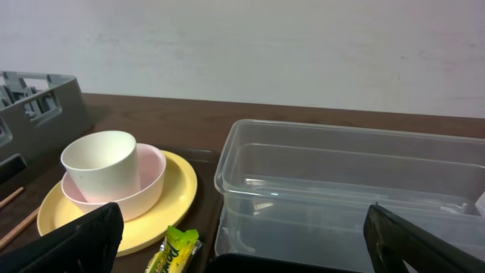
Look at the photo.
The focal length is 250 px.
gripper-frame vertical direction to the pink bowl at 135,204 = down
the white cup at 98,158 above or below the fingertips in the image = above
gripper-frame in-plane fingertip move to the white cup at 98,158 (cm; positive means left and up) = [16.9, -7.5]
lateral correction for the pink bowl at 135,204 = left
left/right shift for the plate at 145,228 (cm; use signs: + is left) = 11.0
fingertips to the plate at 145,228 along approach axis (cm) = 14.1
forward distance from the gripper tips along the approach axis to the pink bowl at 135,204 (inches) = 5.9
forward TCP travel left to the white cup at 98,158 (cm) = 18.0
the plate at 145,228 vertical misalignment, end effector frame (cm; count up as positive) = -14.4
